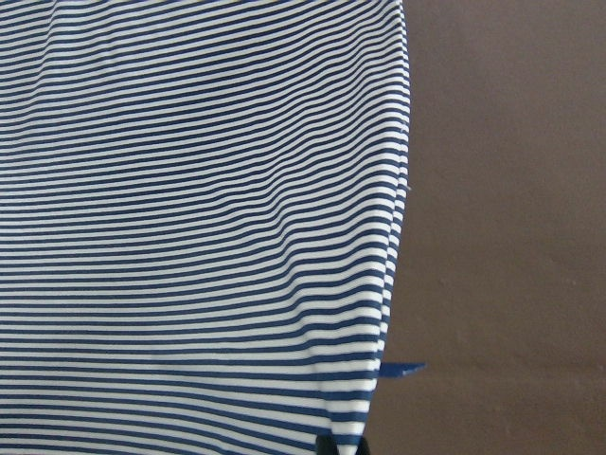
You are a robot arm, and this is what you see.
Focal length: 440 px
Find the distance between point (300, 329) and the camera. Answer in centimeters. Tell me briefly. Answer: Somewhere near 20.2 centimeters.
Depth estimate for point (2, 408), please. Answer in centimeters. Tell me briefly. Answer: Looks like 23.5 centimeters.
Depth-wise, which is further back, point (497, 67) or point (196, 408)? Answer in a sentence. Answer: Point (497, 67) is further.
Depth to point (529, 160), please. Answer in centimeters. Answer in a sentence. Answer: I'd estimate 26.5 centimeters.
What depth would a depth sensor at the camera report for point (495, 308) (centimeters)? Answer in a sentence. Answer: The depth is 27.0 centimeters.
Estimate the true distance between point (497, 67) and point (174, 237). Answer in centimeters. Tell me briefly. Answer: Around 22.0 centimeters.
